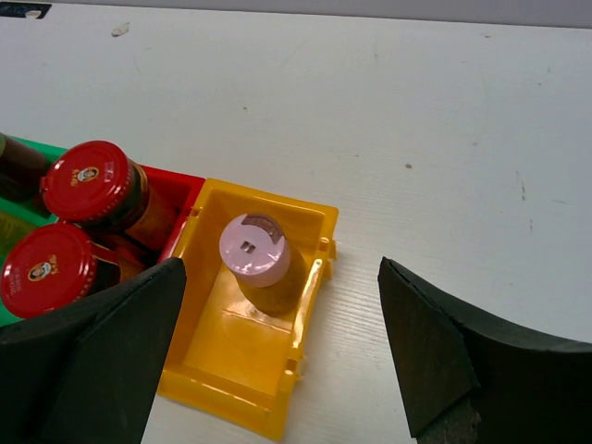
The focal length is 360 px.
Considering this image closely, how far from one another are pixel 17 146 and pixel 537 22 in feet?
1.858

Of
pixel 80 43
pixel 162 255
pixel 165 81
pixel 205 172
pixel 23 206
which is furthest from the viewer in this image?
pixel 80 43

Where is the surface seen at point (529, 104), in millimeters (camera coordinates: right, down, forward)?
(252, -132, 387)

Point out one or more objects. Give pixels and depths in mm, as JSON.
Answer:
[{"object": "orange bin", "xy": [222, 389], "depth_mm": 284}, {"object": "pink shaker", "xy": [253, 252], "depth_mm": 248}]

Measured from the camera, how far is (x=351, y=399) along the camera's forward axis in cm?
30.4

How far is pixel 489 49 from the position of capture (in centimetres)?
42.3

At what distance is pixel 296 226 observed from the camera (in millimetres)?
312

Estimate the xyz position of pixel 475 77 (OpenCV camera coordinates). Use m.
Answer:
(0.206, -0.172, 0.411)

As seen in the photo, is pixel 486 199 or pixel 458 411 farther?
pixel 486 199

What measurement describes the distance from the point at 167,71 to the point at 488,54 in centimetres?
40.5

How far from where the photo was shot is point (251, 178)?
402 millimetres

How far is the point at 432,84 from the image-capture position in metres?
0.415

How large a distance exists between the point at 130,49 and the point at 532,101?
1.720ft

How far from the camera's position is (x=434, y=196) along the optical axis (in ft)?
1.190

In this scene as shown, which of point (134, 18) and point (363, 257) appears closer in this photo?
point (363, 257)

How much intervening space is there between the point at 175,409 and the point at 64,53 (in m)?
0.531

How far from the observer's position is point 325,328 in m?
0.329

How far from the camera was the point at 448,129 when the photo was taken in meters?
0.390
